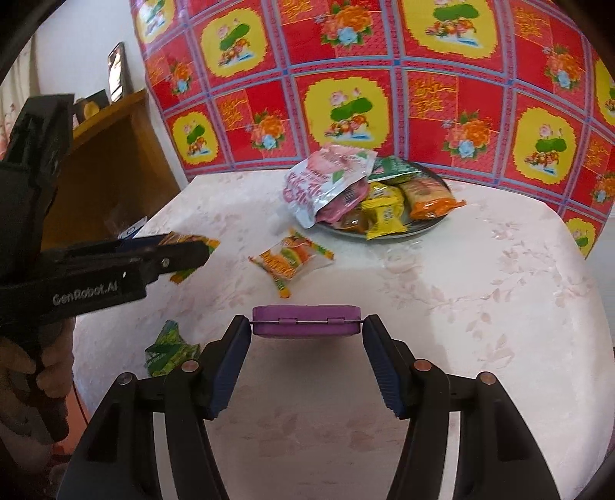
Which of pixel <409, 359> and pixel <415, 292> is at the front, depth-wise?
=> Pixel <409, 359>.
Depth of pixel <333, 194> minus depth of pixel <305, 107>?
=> Approximately -8.5 centimeters.
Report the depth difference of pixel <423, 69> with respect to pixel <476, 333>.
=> Approximately 6.0 centimeters.
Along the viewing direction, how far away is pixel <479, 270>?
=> Approximately 16.1 centimeters.
